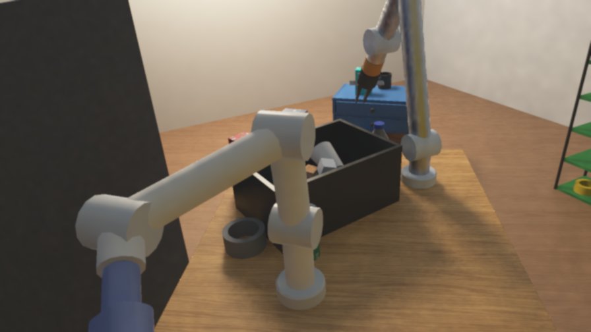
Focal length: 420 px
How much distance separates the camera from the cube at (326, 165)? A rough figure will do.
107 cm.
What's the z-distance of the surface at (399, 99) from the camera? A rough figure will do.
255 cm.
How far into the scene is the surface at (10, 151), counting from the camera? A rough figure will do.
89 cm.
